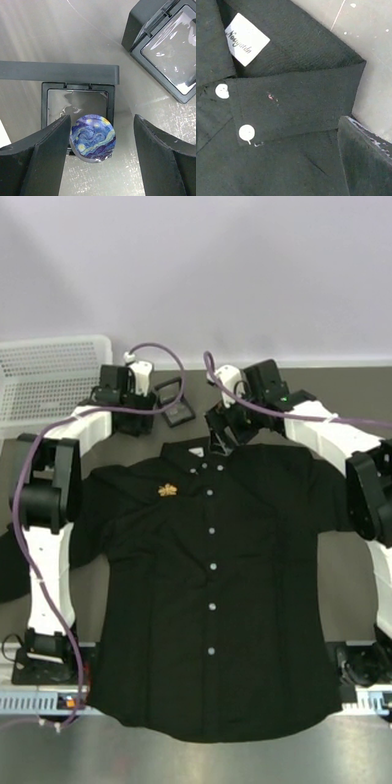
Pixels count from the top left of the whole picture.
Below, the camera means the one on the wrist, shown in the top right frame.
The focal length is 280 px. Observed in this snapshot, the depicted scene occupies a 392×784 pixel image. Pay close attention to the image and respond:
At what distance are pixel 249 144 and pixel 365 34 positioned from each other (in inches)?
4.56

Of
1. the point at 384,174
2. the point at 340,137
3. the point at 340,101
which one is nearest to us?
the point at 384,174

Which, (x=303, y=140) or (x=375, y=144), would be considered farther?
(x=303, y=140)

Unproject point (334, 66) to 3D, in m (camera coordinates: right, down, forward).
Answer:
(0.028, -0.022, 0.200)

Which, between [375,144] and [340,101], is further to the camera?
[340,101]

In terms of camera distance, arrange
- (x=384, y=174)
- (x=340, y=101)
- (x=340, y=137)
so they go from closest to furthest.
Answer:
(x=384, y=174) < (x=340, y=137) < (x=340, y=101)

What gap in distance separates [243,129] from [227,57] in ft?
0.177

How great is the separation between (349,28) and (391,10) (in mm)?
31

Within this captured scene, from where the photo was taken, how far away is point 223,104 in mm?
206

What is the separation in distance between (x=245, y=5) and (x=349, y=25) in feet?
0.252

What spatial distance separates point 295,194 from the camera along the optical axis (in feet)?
0.703

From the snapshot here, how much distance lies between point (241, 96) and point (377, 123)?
99 mm

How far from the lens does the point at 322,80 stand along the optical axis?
0.194m

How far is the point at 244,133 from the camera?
0.684 feet

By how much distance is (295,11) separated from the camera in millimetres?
201

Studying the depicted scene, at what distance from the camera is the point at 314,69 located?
202mm

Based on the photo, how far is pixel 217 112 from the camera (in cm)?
20.6

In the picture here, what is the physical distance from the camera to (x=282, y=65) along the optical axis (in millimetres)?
204

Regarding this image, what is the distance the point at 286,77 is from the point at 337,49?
4.1cm

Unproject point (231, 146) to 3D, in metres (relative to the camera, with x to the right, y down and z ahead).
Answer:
(-0.047, 0.037, 0.213)

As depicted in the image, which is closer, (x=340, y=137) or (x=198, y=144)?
(x=340, y=137)

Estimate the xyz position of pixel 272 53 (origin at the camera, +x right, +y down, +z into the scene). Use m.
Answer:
(-0.016, -0.033, 0.204)

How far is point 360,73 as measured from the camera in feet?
0.638
